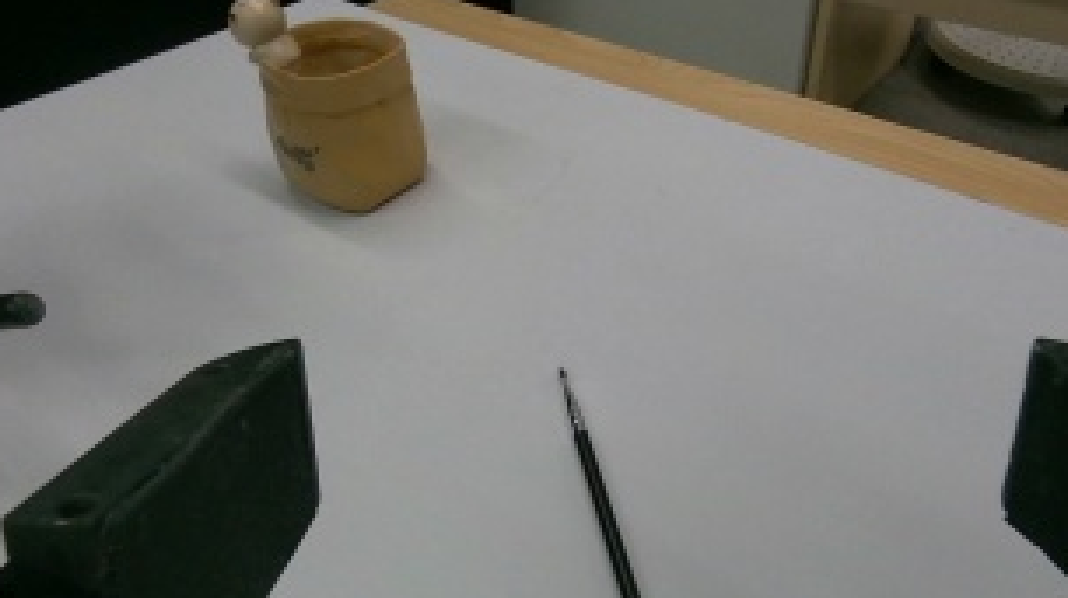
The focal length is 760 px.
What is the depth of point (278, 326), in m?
0.34
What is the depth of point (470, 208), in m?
0.41
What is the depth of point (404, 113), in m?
0.39
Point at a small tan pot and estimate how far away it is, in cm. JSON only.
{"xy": [344, 113], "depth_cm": 37.0}
